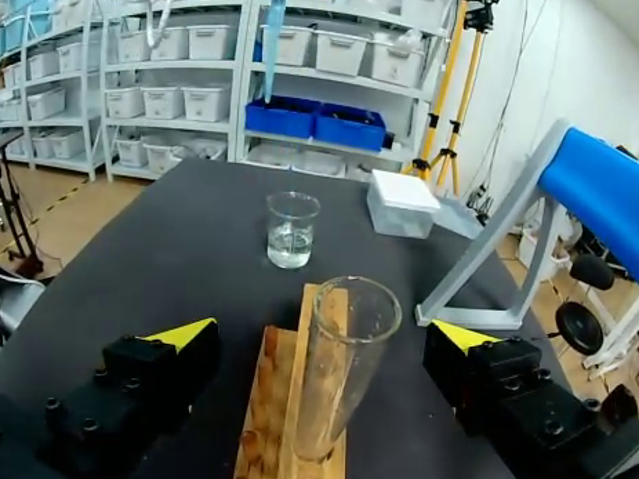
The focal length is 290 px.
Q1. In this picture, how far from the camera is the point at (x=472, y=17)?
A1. The point at (x=472, y=17) sits about 1264 millimetres away.

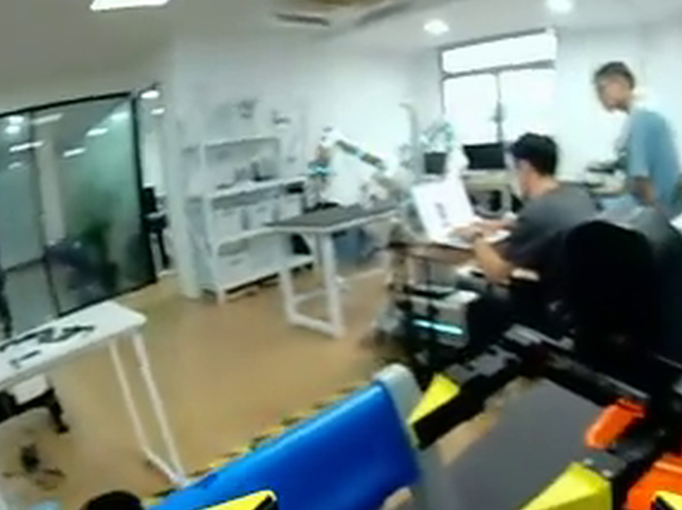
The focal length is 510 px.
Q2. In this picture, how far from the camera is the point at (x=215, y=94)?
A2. The point at (x=215, y=94) sits about 4624 millimetres away.

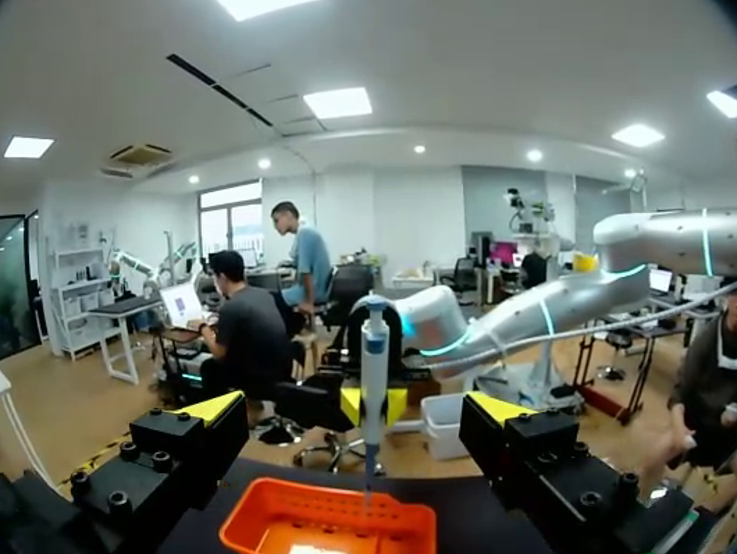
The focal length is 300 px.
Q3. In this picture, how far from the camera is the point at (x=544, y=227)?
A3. The point at (x=544, y=227) sits about 1887 millimetres away.

